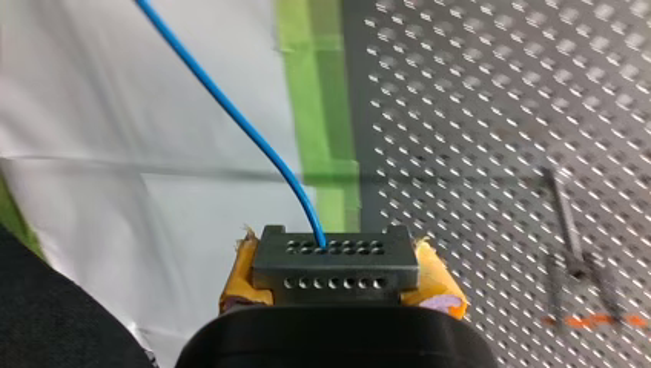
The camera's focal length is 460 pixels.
From the camera, how far is the connector at (335,266)? Tell me briefly. I'd say 0.112 metres.
From the camera, how far is the point at (175,83)? Tell me briefly. I'd say 0.413 metres.
From the camera, how far is the point at (131,301)? Tell me briefly. I'd say 0.603 metres.
From the camera, how far is the point at (83,86)? Tell me briefly. I'd say 0.451 metres.
From the camera, how far is the point at (330,181)? Tell me briefly. I'd say 0.408 metres.
From the camera, how far is the point at (223,281)? Tell me briefly. I'd say 0.522 metres.
